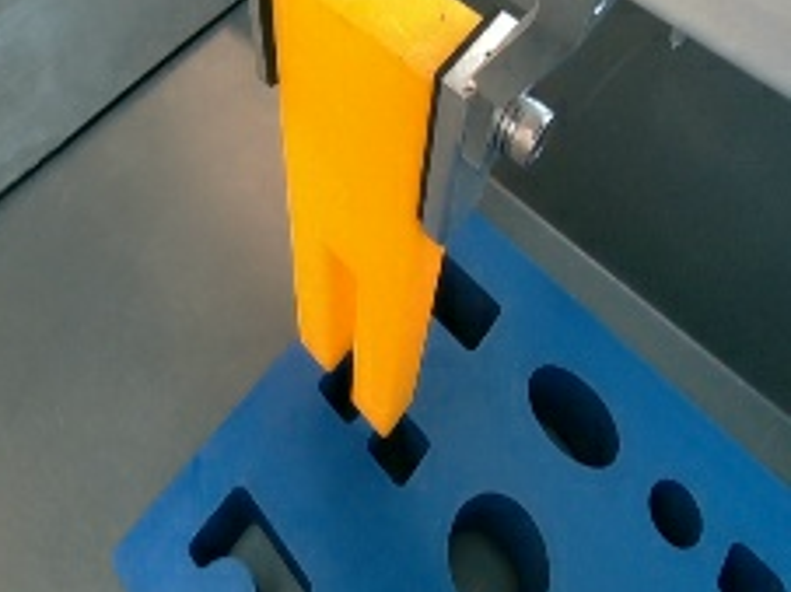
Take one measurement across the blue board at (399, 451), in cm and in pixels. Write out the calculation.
Actual size ~ 25.0 cm
Edge pixels: (204, 451), (740, 451)
Size in the image = 740 - 204 = 536 px
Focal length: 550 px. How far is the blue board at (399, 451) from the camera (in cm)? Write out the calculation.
Depth = focal length * actual size / size in the image = 550 * 25.0 / 536 = 25.7 cm
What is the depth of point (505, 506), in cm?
25.0
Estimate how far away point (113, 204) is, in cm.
38.8
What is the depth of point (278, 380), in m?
0.273
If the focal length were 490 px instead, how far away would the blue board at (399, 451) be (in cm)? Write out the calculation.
Depth = focal length * actual size / size in the image = 490 * 25.0 / 536 = 22.9 cm
